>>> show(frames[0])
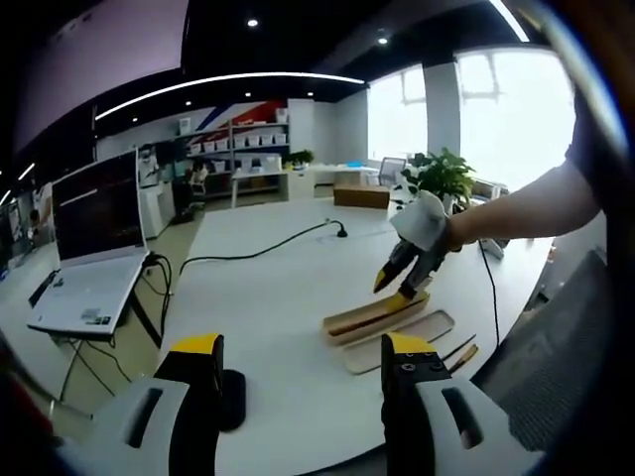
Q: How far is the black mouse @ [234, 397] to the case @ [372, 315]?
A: Roughly 0.9 feet
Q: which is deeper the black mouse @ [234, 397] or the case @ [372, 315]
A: The case
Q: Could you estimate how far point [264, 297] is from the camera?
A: Roughly 1.5 feet
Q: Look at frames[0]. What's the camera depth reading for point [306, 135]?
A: Roughly 19.0 feet
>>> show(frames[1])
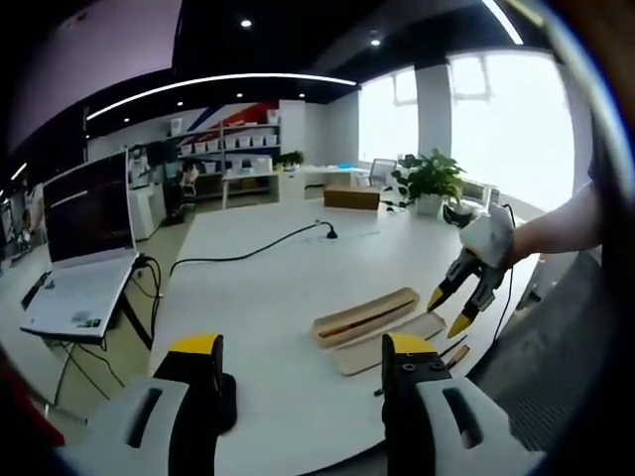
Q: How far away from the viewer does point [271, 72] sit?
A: Roughly 12.0 feet
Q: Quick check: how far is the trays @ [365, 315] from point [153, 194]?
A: Roughly 16.0 feet
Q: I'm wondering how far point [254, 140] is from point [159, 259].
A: Roughly 14.6 feet
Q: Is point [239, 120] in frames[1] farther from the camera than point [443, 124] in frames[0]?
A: Yes
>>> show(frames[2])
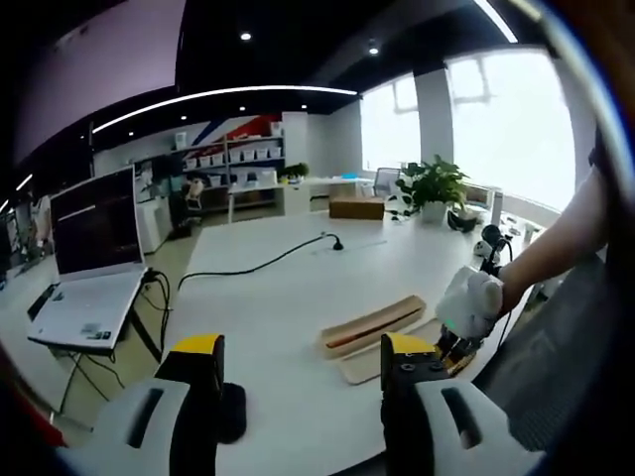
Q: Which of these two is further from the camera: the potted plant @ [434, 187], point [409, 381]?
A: The potted plant @ [434, 187]
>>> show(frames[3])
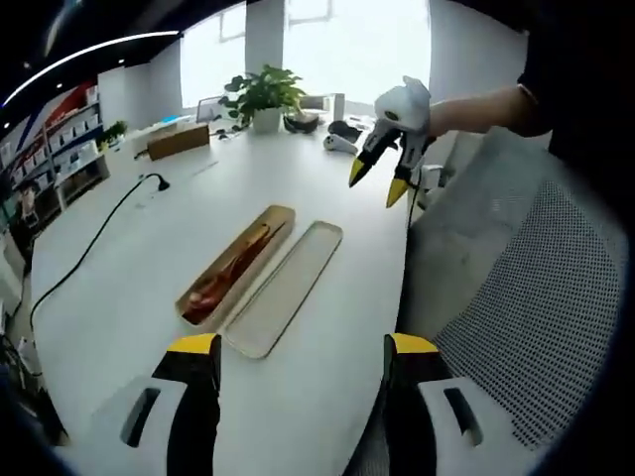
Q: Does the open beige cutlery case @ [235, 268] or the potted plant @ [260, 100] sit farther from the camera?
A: The potted plant
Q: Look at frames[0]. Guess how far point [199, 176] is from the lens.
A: Roughly 15.2 feet
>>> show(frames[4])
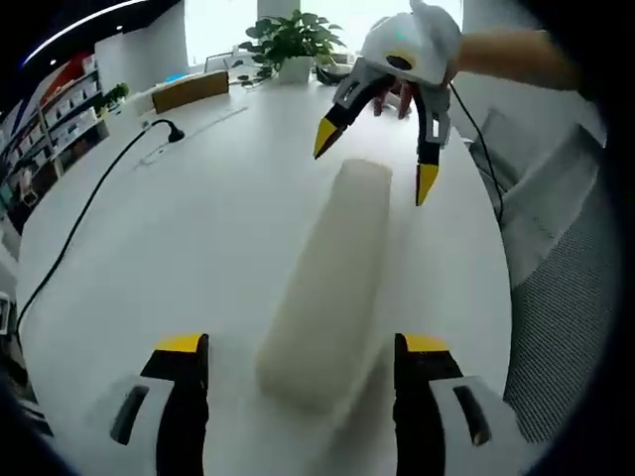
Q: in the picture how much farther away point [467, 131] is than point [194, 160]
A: Roughly 2.4 feet
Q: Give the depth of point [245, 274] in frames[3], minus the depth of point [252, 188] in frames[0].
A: -16.0 feet
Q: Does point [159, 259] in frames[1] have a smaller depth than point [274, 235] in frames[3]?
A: No
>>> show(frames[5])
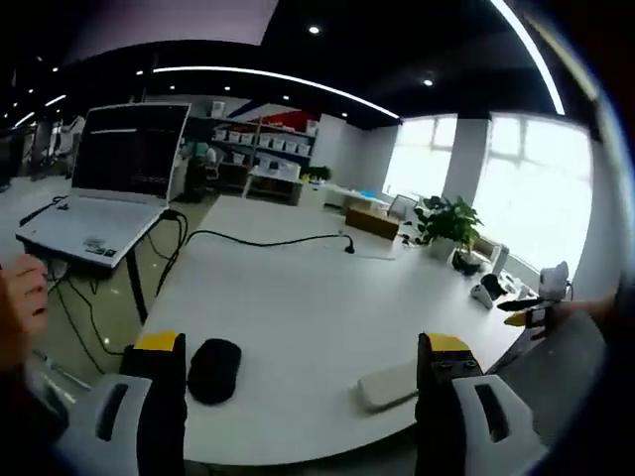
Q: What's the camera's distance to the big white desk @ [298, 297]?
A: Roughly 1.4 feet
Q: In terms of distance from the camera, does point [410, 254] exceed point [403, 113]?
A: No
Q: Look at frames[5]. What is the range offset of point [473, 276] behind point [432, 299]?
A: Roughly 1.1 feet
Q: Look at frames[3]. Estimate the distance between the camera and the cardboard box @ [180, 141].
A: Roughly 2.4 feet
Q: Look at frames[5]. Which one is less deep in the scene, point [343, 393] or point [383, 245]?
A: Point [343, 393]
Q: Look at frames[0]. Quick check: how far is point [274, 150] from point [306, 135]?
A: Roughly 3.5 feet
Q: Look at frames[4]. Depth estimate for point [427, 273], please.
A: Roughly 0.6 feet
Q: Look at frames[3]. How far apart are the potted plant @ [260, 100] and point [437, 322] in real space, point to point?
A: Roughly 3.4 feet
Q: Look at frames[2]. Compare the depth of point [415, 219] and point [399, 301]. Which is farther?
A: Point [415, 219]
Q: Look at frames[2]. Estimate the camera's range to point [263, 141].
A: Roughly 18.4 feet
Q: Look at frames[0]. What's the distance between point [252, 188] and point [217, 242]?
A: Roughly 15.6 feet
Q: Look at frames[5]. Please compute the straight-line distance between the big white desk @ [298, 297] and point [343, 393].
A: Roughly 0.8 feet
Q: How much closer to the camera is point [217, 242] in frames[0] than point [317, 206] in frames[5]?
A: 8.3 feet
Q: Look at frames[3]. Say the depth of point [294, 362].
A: Roughly 0.6 feet
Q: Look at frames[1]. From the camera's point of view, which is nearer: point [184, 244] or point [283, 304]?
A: Point [283, 304]
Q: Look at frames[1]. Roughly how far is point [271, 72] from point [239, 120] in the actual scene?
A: Roughly 6.2 feet
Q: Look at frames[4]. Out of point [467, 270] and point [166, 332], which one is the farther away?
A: Point [467, 270]
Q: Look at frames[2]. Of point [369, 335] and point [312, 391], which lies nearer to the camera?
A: Point [312, 391]
